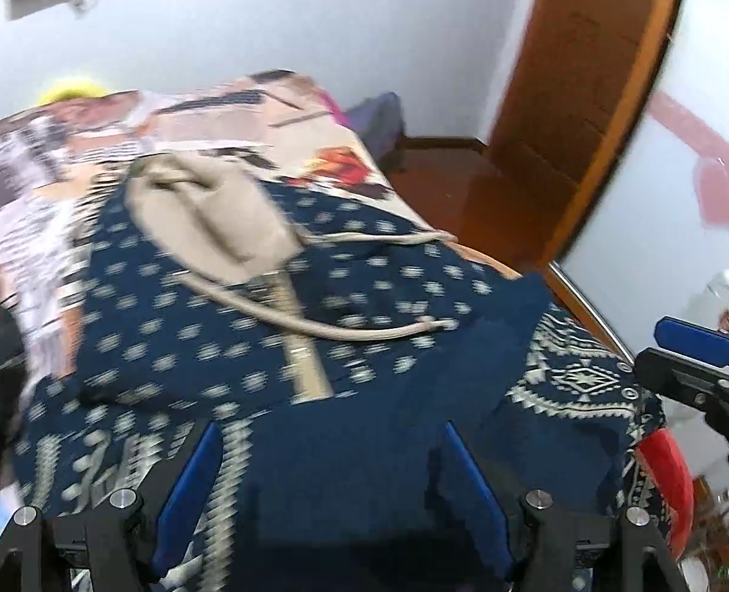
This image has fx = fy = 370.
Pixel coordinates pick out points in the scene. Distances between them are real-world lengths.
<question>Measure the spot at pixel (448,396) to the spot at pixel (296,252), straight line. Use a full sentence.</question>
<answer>The distance separating the spot at pixel (448,396) and the spot at pixel (296,252) is roughly 14.3 centimetres.</answer>
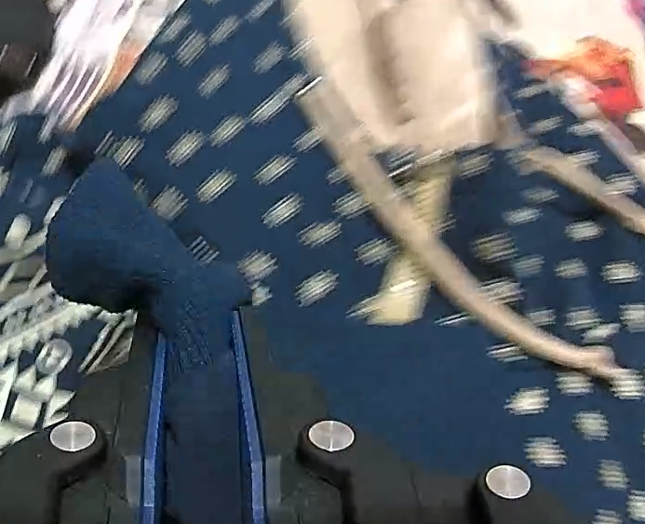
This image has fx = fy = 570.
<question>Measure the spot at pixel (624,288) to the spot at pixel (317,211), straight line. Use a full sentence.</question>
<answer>The distance separating the spot at pixel (624,288) and the spot at pixel (317,211) is roughly 13.7 centimetres.</answer>
